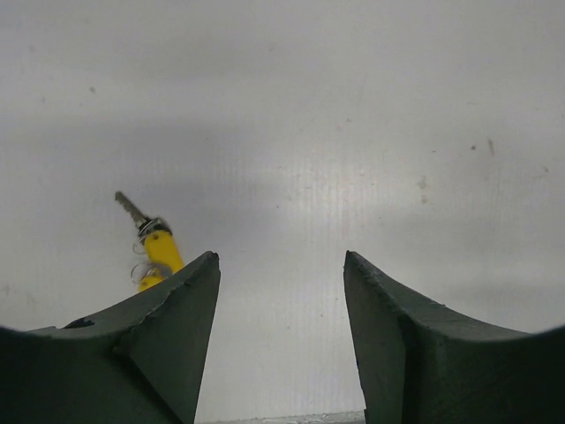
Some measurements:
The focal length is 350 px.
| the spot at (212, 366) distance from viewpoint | 29 cm |
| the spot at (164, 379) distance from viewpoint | 8 cm |
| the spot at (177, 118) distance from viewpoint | 26 cm |
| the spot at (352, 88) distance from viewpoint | 27 cm |
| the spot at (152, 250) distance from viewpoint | 27 cm |
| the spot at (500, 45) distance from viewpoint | 28 cm |
